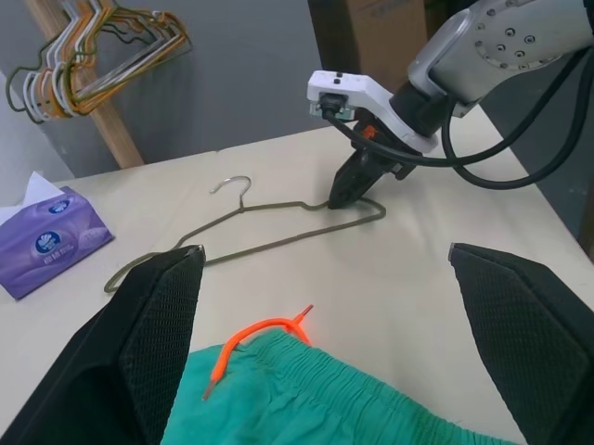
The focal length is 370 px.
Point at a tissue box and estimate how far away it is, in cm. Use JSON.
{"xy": [54, 232], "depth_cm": 40.7}
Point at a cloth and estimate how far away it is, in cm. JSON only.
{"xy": [283, 393], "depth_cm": 19.9}
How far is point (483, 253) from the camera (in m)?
0.089
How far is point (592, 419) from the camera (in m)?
0.057
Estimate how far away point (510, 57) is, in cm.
24.0
